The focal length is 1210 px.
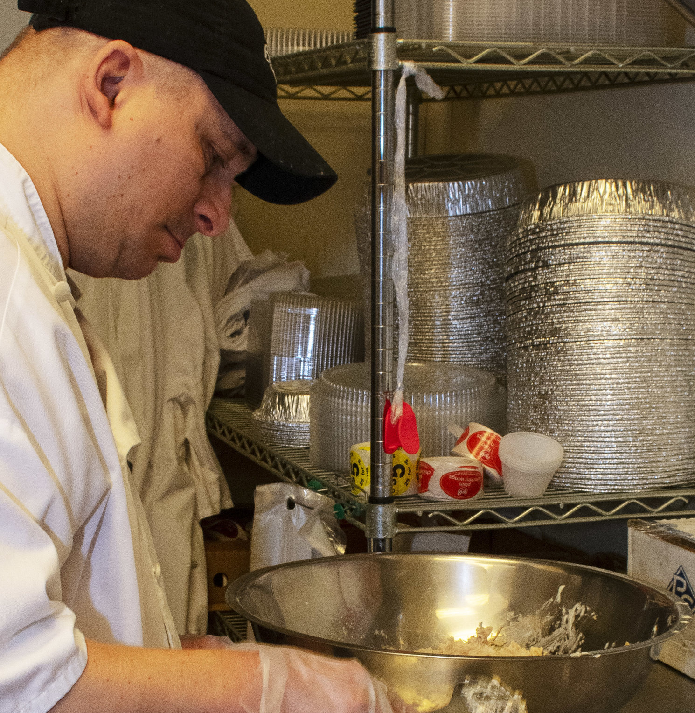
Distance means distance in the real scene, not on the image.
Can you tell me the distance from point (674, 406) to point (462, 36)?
0.59 m

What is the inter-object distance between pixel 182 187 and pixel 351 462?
2.36 ft

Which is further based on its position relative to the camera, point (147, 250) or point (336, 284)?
point (336, 284)

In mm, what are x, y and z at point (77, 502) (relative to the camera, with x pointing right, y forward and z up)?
(-205, 909, -111)

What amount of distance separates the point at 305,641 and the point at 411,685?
0.12m

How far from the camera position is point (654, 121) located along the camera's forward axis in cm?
204

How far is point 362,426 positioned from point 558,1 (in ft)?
2.17

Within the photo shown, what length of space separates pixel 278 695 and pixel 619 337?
854 millimetres

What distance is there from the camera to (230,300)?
100 inches

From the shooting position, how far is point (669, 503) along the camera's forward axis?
5.68 feet

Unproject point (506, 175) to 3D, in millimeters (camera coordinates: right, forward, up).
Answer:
(256, 1973, 290)

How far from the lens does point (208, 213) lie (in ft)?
3.77

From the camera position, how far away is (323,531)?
1.93 m

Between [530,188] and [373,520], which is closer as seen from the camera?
[373,520]

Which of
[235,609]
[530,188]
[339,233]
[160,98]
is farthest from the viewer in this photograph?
[339,233]

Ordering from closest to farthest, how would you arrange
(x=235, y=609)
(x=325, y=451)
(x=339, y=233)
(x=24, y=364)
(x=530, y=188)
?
(x=24, y=364), (x=235, y=609), (x=325, y=451), (x=530, y=188), (x=339, y=233)

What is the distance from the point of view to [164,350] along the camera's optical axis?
2415mm

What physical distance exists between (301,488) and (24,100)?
1.05 m

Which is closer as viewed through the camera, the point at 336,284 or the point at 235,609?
the point at 235,609

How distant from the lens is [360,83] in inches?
91.8

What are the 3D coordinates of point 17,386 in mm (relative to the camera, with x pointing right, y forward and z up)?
(-230, 842, -21)

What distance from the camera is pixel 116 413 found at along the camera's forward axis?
1.10 m

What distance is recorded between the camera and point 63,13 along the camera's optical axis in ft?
3.36
